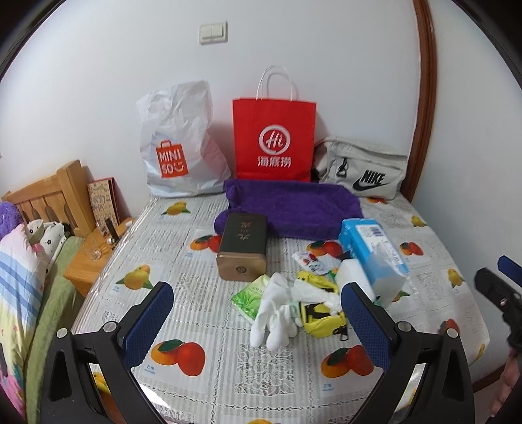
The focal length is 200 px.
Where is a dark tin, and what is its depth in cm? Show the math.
Location: (242, 246)
Edge pixels: (219, 246), (266, 248)
Size in the image = sqrt((266 - 219)**2 + (248 - 246)**2) = 47 px
True size ~ 7.7 cm
Distance = focal length * true size / size in the image = 200 * 7.7 / 47 = 32.8 cm
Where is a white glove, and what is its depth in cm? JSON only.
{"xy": [274, 316], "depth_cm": 24.4}
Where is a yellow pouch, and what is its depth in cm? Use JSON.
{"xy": [321, 314], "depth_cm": 26.2}
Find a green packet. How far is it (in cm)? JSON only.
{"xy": [248, 298], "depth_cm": 28.5}
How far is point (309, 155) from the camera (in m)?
0.543
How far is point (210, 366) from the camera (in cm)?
22.1
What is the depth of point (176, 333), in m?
0.256
